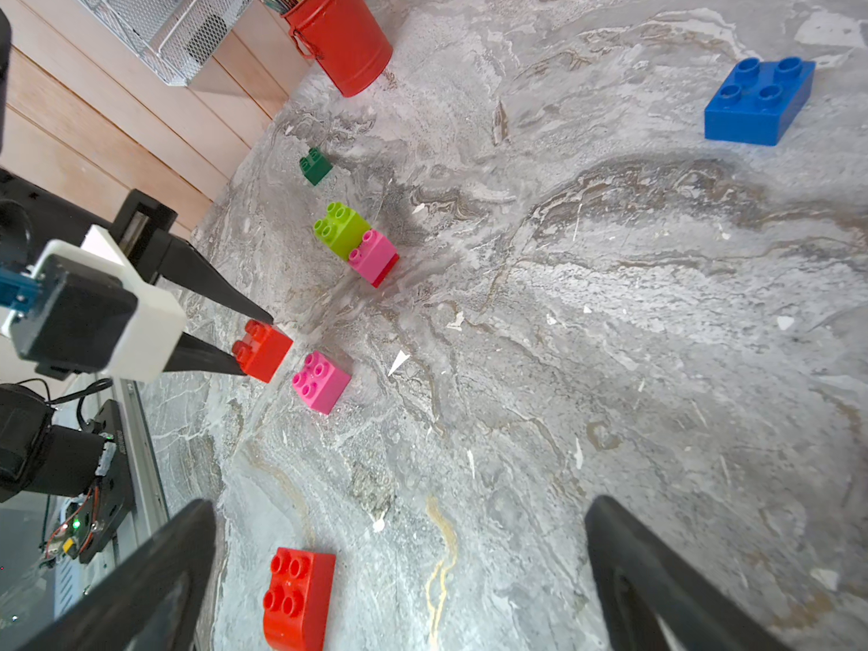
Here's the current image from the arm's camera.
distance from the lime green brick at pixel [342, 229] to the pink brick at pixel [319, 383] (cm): 11
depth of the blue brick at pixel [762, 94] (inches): 7
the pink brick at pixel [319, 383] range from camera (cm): 29
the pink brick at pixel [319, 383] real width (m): 0.04
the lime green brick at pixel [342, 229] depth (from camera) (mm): 289
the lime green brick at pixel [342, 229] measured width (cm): 3
